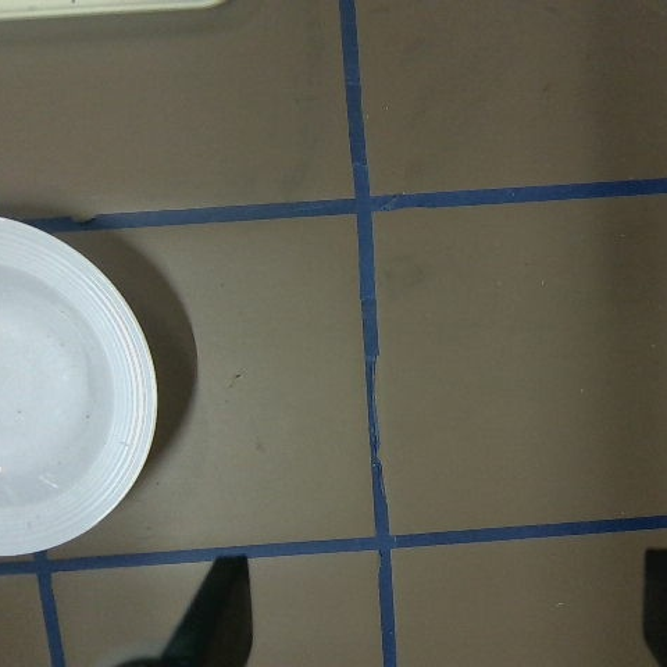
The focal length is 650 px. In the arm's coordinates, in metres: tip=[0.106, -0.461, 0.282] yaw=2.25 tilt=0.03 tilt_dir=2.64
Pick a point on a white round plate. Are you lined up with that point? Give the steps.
White round plate: pixel (50, 368)
Spot straight below the gripper: (401, 375)
Offset right in the picture ≈ -0.236 m
Offset up in the picture ≈ 0.013 m
Picture right, in the arm's axes = (cos(yaw), sin(yaw)) = (cos(2.25), sin(2.25)) = (-0.628, 0.778)
Picture up, in the arm's axes = (-sin(yaw), cos(yaw)) = (-0.778, -0.628)
Move = offset right · picture right + offset up · picture up = -0.236 · (-0.628, 0.778) + 0.013 · (-0.778, -0.628) = (0.138, -0.192) m
Target = tip + move = (0.106, -0.461) + (0.138, -0.192) = (0.244, -0.653) m
Distance to move = √(0.138² + (-0.192)²) = 0.236 m
Lined up (within 0.02 m)? 0.236 ≥ 0.02, so no
